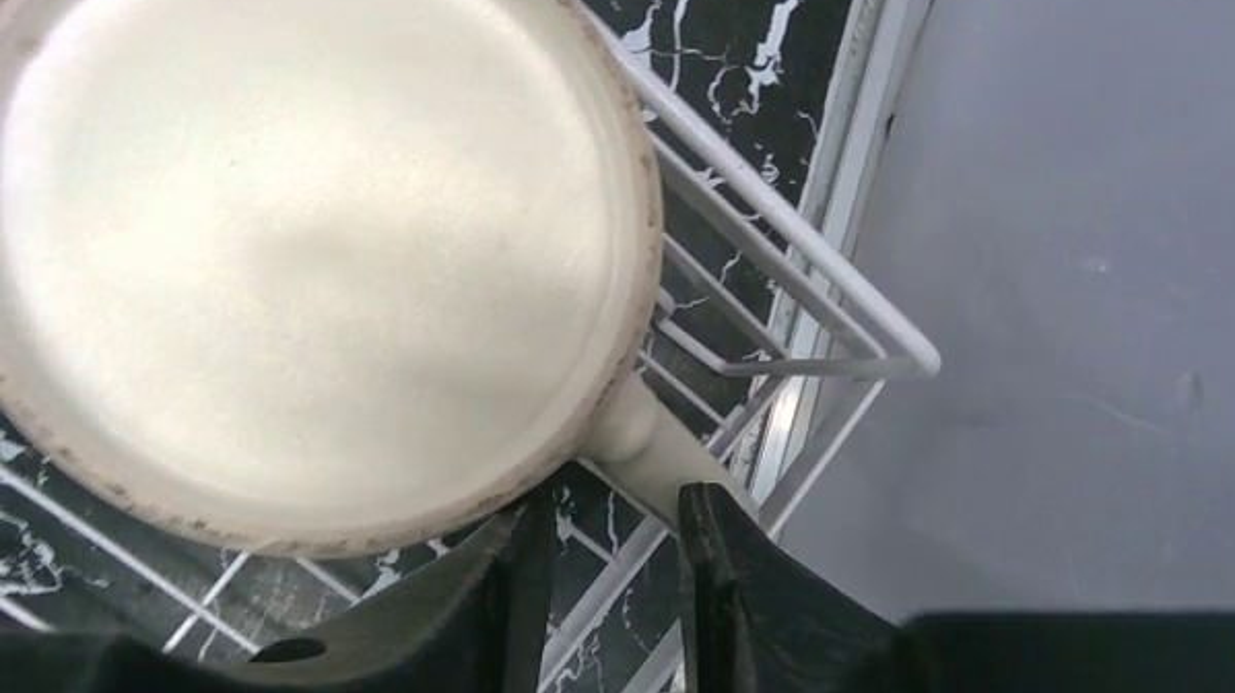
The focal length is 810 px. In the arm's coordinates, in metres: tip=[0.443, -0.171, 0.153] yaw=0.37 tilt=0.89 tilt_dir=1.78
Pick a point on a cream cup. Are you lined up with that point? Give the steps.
Cream cup: at (310, 213)
Where the gripper would land if lowered vertically: (617, 497)
Gap right in the image ≈ -0.049 m
Gap up in the image ≈ 0.045 m
Image right, in the arm's axes = (cos(yaw), sin(yaw)) = (cos(0.37), sin(0.37)) = (0.932, 0.362)
Image up, in the arm's axes = (-sin(yaw), cos(yaw)) = (-0.362, 0.932)
Move = gap right × image right + gap up × image up = -0.049 × (0.932, 0.362) + 0.045 × (-0.362, 0.932) = (-0.062, 0.024) m
Target = tip + move = (0.443, -0.171) + (-0.062, 0.024) = (0.381, -0.147) m
Distance to move = √((-0.062)² + 0.024²) = 0.066 m
Lined up (within 0.02 m)? 0.066 ≥ 0.02, so no
